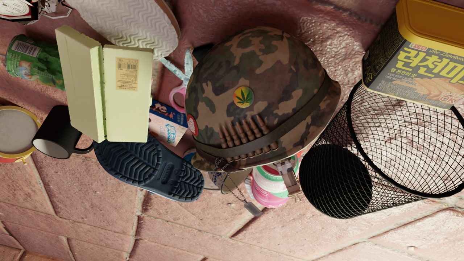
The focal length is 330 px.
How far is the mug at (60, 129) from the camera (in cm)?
71.3
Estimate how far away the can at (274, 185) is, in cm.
68.6
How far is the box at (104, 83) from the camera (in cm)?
50.2
